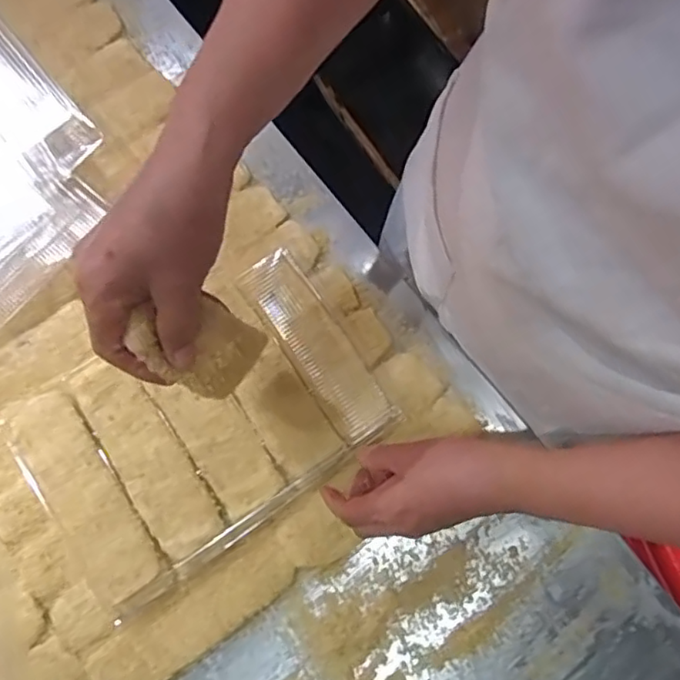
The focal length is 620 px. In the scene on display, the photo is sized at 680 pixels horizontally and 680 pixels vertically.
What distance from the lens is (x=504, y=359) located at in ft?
1.51

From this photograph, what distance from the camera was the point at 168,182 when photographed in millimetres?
315

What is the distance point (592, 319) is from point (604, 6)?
164 mm

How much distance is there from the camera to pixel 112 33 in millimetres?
684

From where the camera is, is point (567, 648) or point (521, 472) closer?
point (521, 472)

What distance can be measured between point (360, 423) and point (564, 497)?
0.654 ft

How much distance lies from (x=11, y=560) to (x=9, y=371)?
0.17 metres

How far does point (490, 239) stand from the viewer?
36.8cm

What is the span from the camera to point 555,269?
0.33m

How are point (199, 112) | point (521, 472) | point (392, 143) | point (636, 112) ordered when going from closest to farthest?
point (636, 112)
point (199, 112)
point (521, 472)
point (392, 143)

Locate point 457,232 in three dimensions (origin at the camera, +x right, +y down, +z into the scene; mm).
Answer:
(80, -74, 419)

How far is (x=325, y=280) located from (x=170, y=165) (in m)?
0.30

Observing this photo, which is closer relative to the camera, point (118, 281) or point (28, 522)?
point (118, 281)

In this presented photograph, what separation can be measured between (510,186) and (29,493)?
49.9cm

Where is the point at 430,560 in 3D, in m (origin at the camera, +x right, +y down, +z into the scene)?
(0.083, 0.200, 0.559)

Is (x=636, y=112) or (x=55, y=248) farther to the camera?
(x=55, y=248)

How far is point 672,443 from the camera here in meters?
0.38

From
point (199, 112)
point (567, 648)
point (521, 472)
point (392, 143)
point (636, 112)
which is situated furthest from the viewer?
point (392, 143)

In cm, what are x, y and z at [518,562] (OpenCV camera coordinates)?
(16.1, 20.1, 55.3)

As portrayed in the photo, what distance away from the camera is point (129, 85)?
66.4 centimetres

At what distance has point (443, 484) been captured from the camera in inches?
17.37

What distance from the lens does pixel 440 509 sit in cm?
44.5

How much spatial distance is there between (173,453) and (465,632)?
301 millimetres
